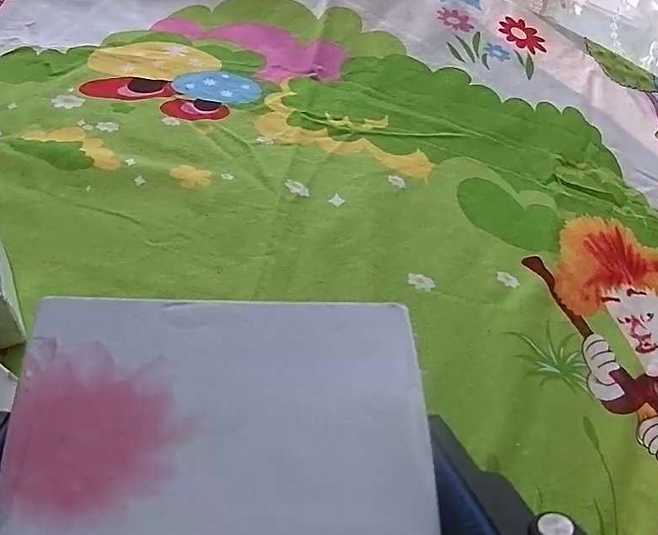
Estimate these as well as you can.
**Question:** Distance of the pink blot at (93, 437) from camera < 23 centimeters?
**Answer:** Yes.

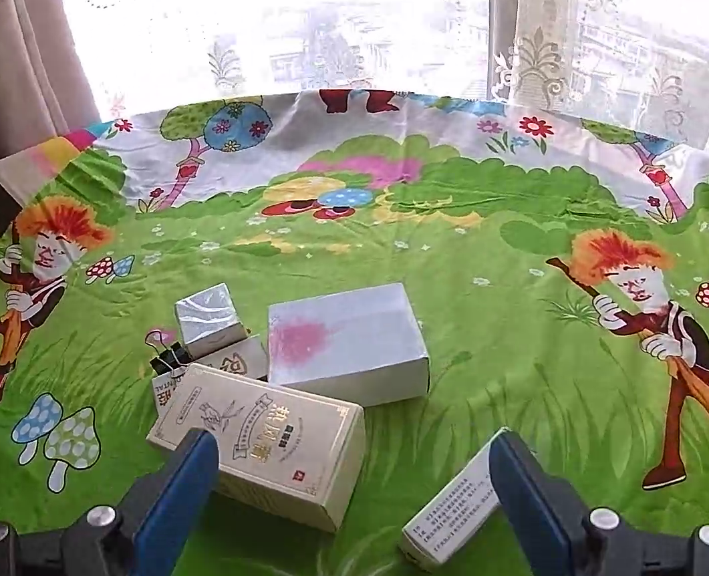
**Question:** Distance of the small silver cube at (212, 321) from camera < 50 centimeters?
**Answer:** Yes.

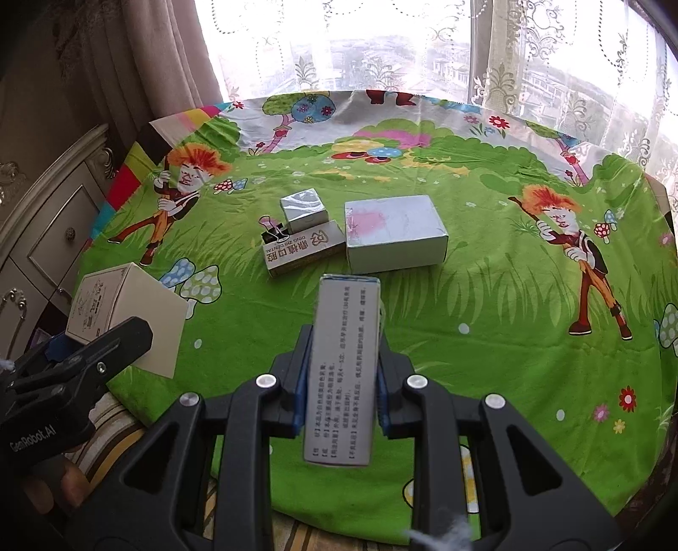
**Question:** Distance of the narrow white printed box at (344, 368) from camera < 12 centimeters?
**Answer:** Yes.

